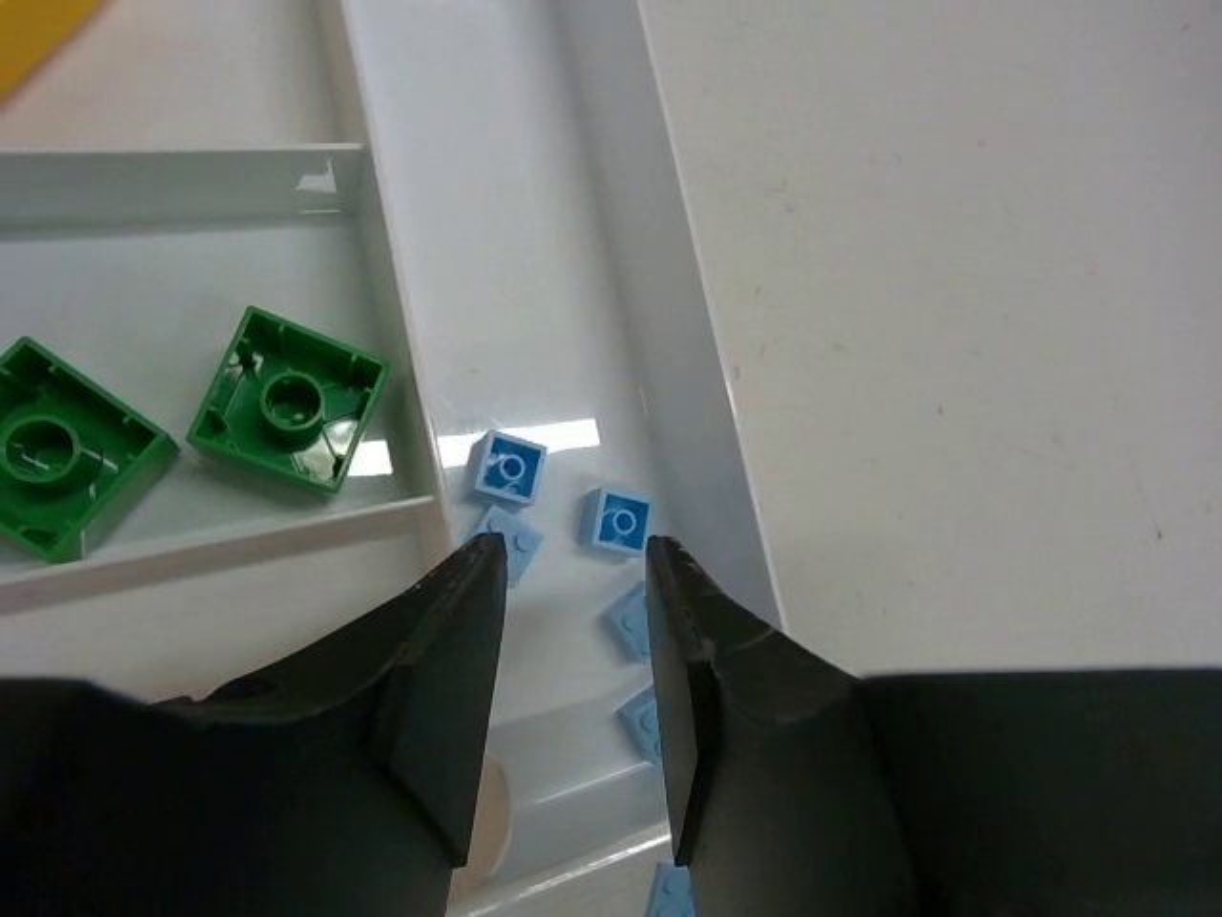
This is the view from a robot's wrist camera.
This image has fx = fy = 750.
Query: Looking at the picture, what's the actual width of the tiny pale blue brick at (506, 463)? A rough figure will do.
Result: 0.02 metres
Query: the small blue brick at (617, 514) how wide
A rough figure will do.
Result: 0.02 metres
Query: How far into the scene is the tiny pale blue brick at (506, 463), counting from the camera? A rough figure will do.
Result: 0.19 metres
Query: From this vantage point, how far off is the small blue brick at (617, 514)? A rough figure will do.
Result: 0.20 metres
